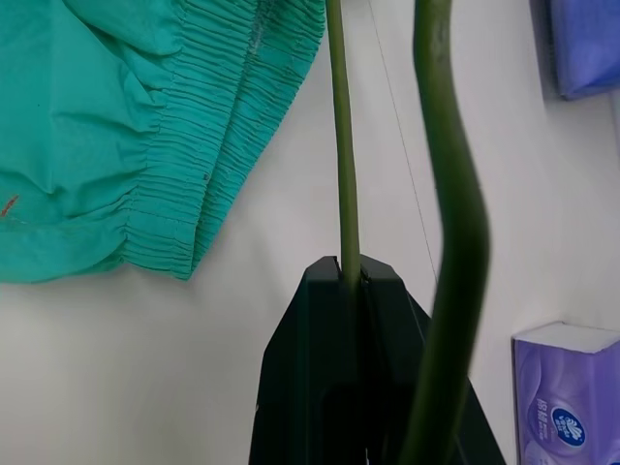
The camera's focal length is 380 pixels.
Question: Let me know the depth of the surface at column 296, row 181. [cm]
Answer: Its depth is about 18.2 cm.

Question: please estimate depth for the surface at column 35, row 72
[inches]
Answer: Somewhere near 4.3 in.

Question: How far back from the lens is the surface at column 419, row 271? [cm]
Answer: I'd estimate 24.7 cm.

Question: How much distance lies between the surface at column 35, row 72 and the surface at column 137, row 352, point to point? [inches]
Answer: roughly 3.7 in

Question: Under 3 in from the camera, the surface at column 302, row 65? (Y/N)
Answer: N.

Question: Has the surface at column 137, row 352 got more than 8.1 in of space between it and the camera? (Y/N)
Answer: N.

